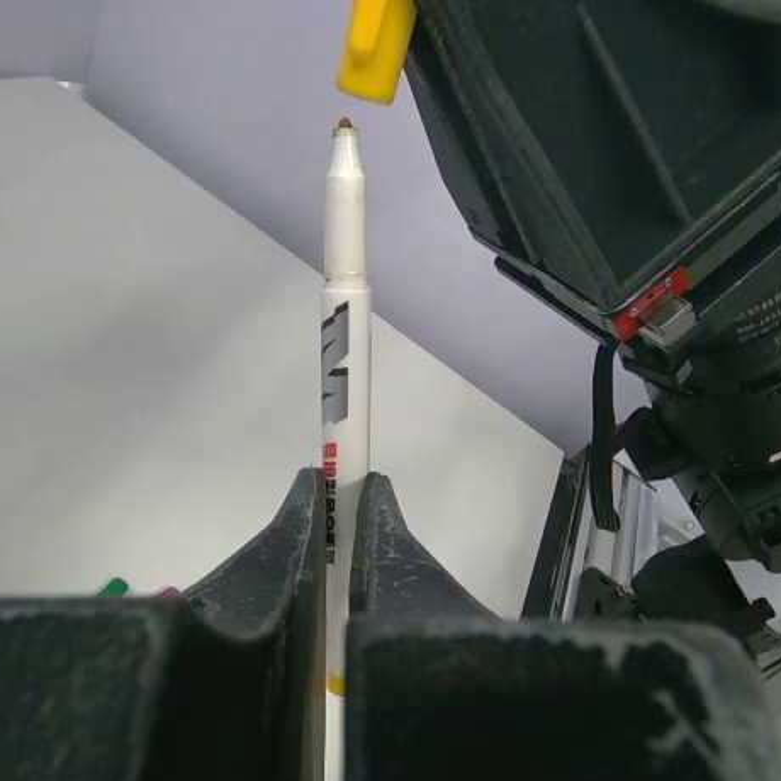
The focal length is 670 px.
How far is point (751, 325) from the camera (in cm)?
17.8
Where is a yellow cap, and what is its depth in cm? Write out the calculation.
Pixel: (382, 24)
Endpoints: (346, 40), (405, 54)
Apparent size = √((405 − 346)² + (54 − 40)²) = 61 px
Real size ≈ 1.0 cm
Distance = focal length × real size ÷ apparent size = 670 × 1.0 ÷ 61 = 11.0 cm
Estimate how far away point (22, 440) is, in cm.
41.2
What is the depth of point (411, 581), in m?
0.087
